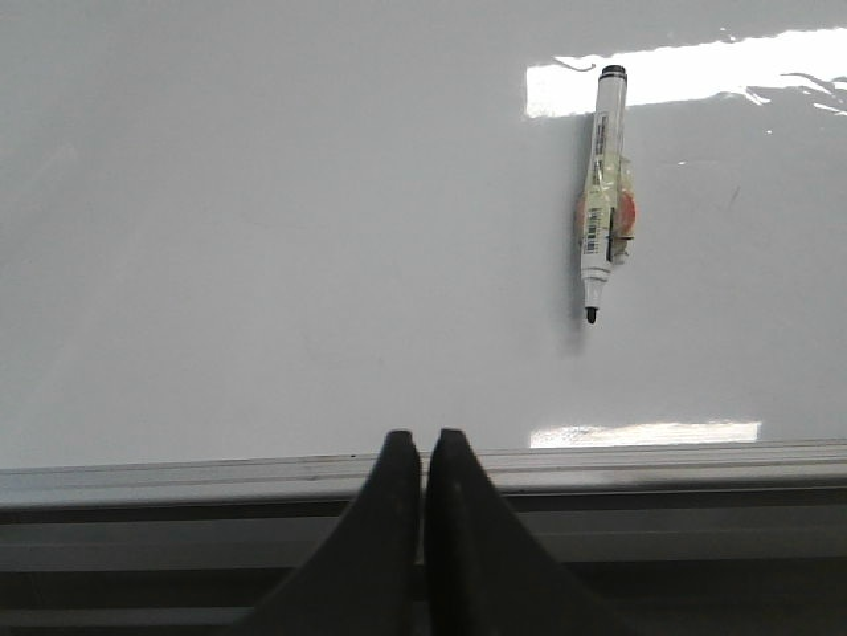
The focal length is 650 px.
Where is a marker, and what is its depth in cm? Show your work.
Location: (601, 191)
Endpoints: (592, 322), (610, 65)
Size in the image = sqrt((610 - 592)^2 + (322 - 65)^2) = 258 px
True size ≈ 13.8 cm
Depth = focal length * true size / size in the image = 650 * 13.8 / 258 = 34.8 cm
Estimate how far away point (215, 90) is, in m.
0.391
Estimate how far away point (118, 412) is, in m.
0.338
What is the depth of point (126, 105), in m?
0.394
